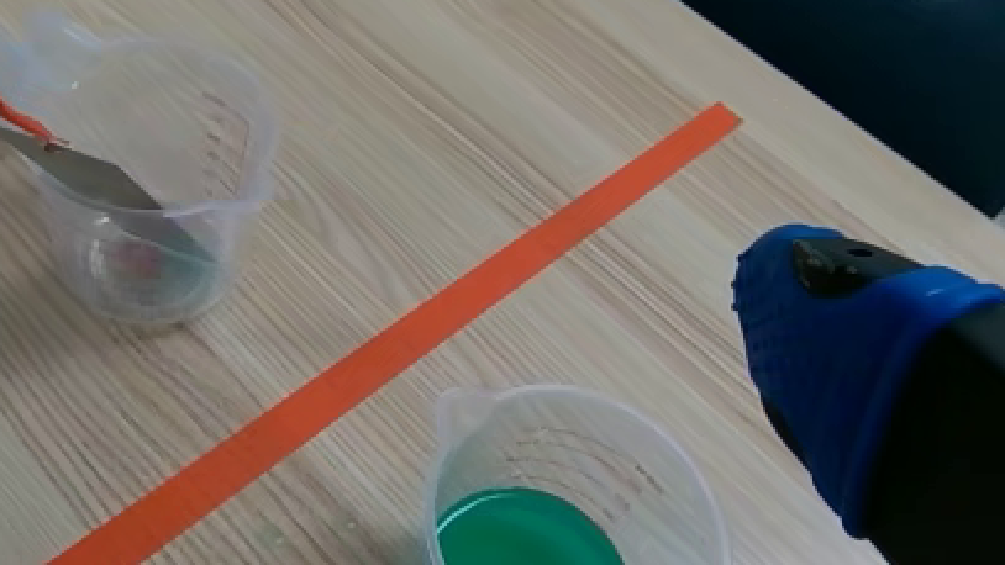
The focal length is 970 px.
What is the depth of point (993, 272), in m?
0.517
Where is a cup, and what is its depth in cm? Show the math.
Location: (179, 114)
Opposite edges: (109, 41), (209, 306)
Size in the image = √((209 - 109)² + (306 - 41)²) = 283 px
True size ≈ 11.2 cm
Depth = focal length × true size / size in the image = 970 × 11.2 / 283 = 38.4 cm
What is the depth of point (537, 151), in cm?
50.8
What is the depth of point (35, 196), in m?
0.427
